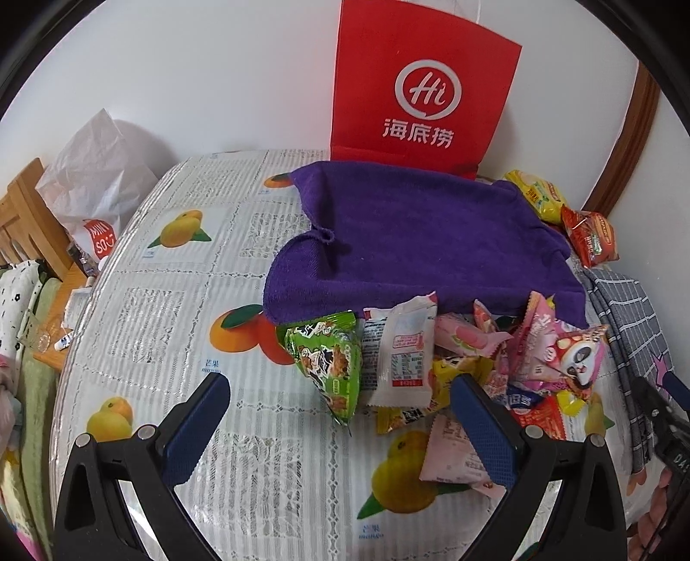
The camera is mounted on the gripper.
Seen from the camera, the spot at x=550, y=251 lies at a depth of 27.7 centimeters.
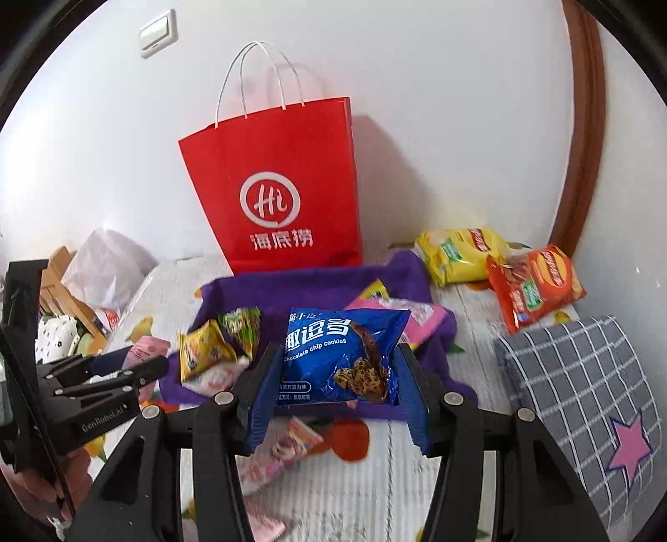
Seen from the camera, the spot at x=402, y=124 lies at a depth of 35.1 centimeters.
